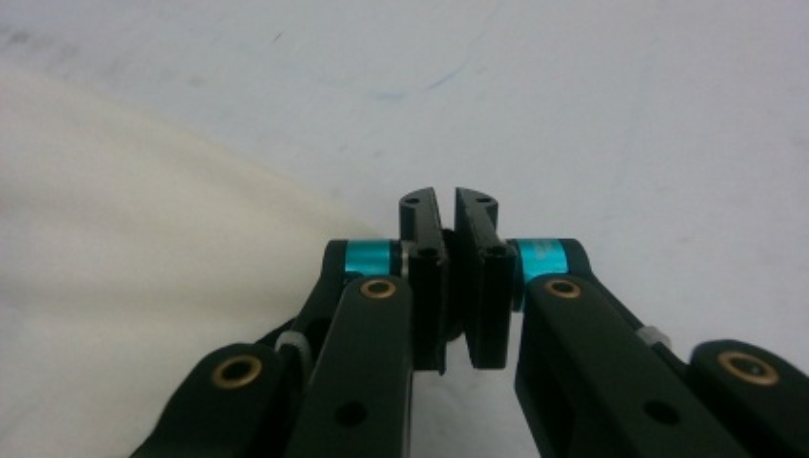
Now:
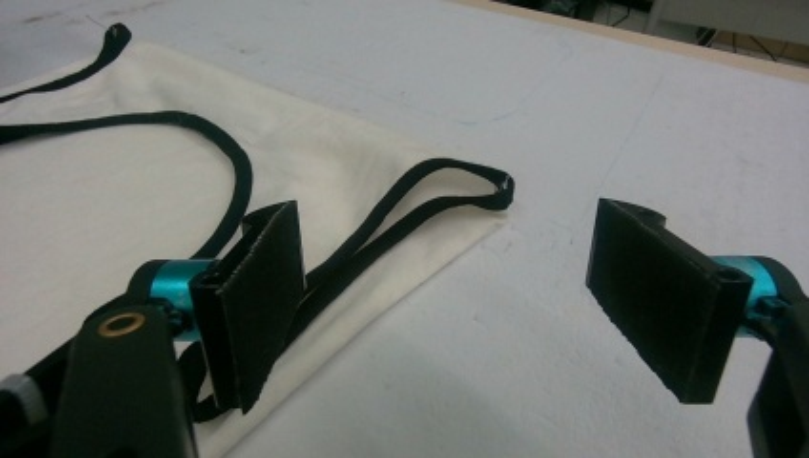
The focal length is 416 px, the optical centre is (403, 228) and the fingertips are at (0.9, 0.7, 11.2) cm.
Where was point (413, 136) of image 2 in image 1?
[295, 135]
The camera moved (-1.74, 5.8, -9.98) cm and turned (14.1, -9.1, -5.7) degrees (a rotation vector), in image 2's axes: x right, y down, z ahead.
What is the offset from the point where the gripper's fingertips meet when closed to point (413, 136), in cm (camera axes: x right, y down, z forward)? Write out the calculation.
In image 1: (295, 135)
Lens distortion: small
Without the rotation = (295, 135) rotated by (-14.1, 9.1, 5.7) degrees = (370, 233)
Parallax in y = 233 - 136 = 97 px
Pixels from centre = 233 - 228 = 5 px
Depth = (focal length * move down - pixels from centre * move ahead) / parallax = (416 * 5.8 - 5 * (-9.98)) / 97 = (2412.8 - (-49.9)) / 97 = 2462.7 / 97 = 25.4 cm
Right of the camera = (x - centre x) * depth / focal length = (413 - 403) * 25.4 / 416 = 0.6 cm
Down from the camera = (y - centre y) * depth / focal length = (136 - 228) * 25.4 / 416 = -5.6 cm
From the fingertips = (right, down, depth) - fingertips = (0.6, -5.6, 25.4) - (0.9, 0.7, 11.2) = (-0.3, -6.3, 14.2) cm
Would the fingertips close on that exact spot? no
